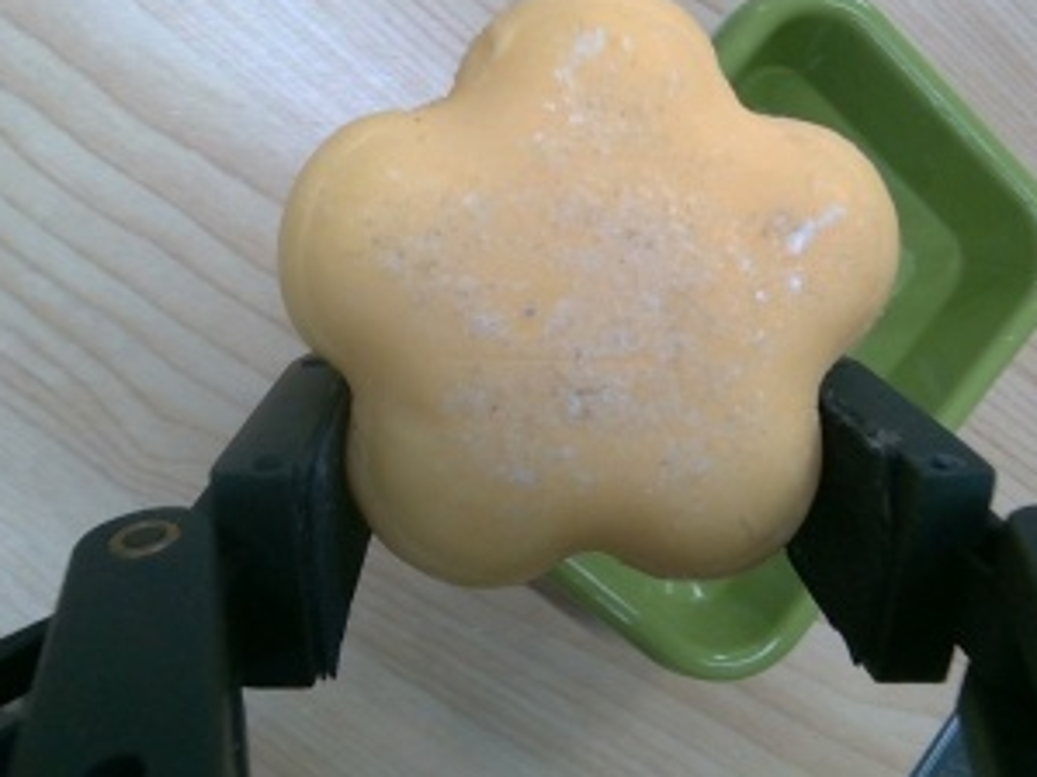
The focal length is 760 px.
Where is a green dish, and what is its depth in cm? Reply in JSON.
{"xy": [820, 64], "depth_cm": 16.5}
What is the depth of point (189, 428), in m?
0.17
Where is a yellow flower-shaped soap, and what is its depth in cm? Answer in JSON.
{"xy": [591, 251], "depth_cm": 6.9}
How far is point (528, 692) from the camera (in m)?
0.18
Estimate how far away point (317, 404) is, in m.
0.08
